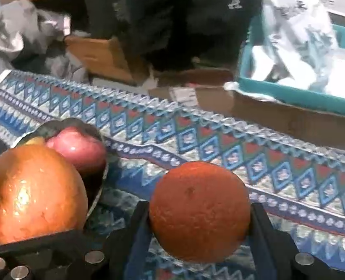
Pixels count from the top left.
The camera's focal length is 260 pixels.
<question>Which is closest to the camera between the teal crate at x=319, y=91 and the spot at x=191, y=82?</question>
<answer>the teal crate at x=319, y=91</answer>
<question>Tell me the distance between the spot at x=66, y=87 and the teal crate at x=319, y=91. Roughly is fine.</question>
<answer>53 centimeters</answer>
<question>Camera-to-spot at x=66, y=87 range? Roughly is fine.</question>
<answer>51 centimeters</answer>
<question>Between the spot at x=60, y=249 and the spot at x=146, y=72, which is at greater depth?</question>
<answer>the spot at x=146, y=72</answer>
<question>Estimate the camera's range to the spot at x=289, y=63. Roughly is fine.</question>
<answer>49 centimeters</answer>
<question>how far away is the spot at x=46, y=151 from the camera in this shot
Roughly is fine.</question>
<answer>12 centimeters</answer>
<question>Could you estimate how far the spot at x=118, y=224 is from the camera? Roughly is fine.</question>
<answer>32 centimeters</answer>
